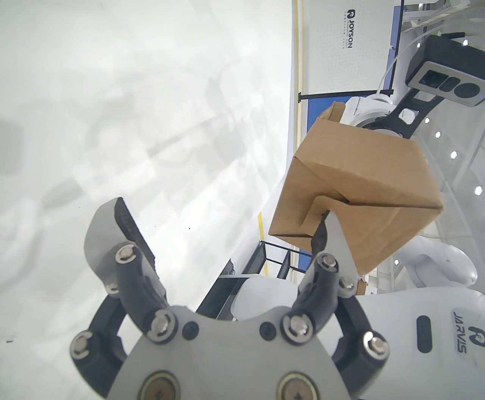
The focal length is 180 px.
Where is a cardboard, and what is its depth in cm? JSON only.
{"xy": [376, 179], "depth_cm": 9.4}
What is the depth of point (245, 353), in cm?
5.1
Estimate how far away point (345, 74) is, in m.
2.254
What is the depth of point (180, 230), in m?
0.279
